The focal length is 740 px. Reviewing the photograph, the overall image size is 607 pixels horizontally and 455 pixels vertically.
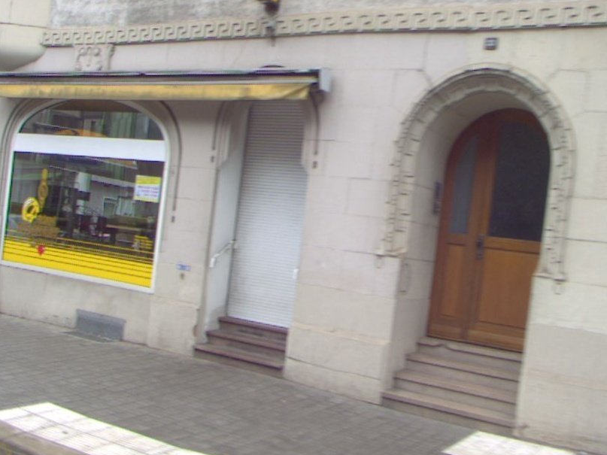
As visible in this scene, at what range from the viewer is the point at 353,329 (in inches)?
301

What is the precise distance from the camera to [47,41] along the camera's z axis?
10.5 metres

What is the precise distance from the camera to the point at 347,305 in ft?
25.3

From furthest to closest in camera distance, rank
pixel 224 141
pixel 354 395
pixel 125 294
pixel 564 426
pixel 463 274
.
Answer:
pixel 125 294 → pixel 224 141 → pixel 463 274 → pixel 354 395 → pixel 564 426

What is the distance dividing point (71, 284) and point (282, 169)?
10.8ft

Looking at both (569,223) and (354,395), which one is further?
(354,395)

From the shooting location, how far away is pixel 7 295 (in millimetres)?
10638

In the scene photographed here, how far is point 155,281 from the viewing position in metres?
9.17

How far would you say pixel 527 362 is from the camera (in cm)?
663

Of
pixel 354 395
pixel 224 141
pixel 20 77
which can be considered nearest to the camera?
pixel 354 395

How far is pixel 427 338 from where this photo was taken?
8105mm

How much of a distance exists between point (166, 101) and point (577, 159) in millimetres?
4731

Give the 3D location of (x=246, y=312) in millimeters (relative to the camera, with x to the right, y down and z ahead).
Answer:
(-693, 1009, 9101)

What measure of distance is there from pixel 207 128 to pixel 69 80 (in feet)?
7.15

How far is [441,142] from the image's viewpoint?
7.86 meters

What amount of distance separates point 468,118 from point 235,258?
3293 mm

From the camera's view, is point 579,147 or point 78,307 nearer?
point 579,147

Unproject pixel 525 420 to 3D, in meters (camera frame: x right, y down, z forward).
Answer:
(1.99, 1.67, 6.50)

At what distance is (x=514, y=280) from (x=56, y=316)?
19.8 feet

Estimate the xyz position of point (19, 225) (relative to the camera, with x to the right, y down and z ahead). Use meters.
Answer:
(-3.98, -0.01, 10.66)

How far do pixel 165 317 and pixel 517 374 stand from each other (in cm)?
415

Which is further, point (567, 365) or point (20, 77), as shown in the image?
point (20, 77)

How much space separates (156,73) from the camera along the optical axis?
8985 mm
